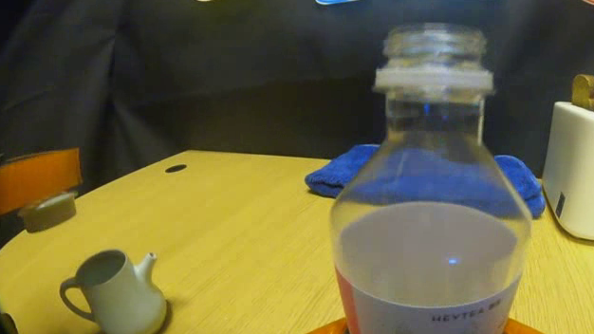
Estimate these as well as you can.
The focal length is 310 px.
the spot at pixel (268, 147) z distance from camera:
25.6 in
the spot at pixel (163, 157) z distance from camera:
31.1 in
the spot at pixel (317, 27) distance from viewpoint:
20.3 in
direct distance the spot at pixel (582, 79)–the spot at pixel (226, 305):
18.3 in
